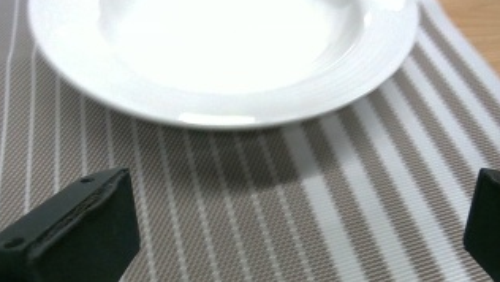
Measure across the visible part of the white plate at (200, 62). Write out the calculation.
Physical span ~ 16.2 cm
Opposite edges: (51, 62), (401, 62)
Span in pixels = 401 - 51 = 350 px
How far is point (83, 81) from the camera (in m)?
0.149
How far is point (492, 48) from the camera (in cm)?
23.7
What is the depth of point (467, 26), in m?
0.248
